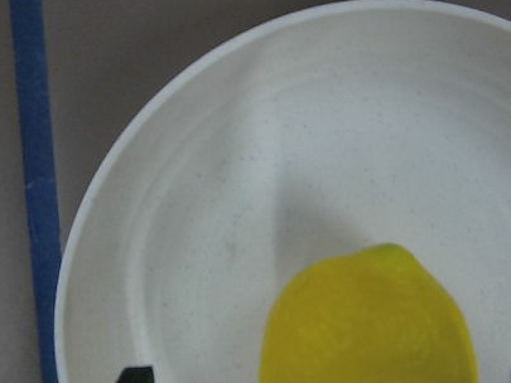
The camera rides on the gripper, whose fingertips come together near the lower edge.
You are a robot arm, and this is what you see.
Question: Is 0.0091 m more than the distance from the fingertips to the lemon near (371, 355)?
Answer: No.

